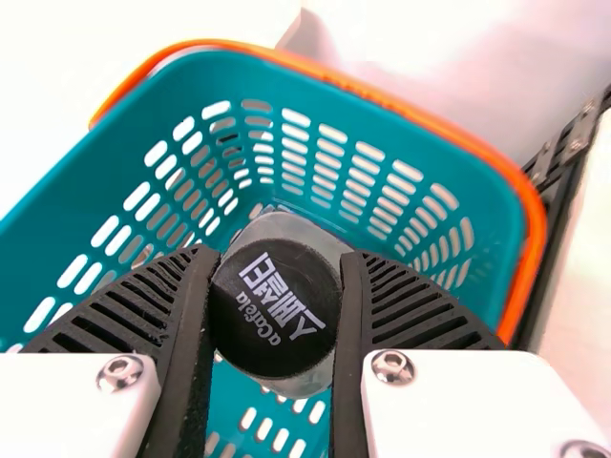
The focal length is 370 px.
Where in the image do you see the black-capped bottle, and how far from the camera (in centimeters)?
(276, 311), 10.2 centimeters

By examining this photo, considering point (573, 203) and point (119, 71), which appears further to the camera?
point (119, 71)

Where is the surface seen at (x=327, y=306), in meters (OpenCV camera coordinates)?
(0.006, 0.023, 0.103)

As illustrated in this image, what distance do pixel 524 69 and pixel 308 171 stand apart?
0.356 meters

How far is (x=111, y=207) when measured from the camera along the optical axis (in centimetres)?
25.8

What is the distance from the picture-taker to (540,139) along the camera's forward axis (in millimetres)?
575

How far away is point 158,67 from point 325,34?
1.388ft

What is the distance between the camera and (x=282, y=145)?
0.344 metres

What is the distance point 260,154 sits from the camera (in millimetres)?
364

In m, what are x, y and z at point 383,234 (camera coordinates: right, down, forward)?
(0.078, 0.011, 0.376)

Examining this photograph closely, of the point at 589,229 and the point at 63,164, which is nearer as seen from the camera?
the point at 63,164

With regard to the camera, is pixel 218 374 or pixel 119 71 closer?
pixel 218 374

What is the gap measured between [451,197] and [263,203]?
0.220m

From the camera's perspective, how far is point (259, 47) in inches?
10.78

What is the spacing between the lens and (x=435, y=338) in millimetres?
82

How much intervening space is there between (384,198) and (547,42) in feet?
1.066

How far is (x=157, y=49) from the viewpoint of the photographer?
48.5cm

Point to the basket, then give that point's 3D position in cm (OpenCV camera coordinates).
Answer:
(96, 171), at (-13.2, -3.3, 23.3)

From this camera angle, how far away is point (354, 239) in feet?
1.348
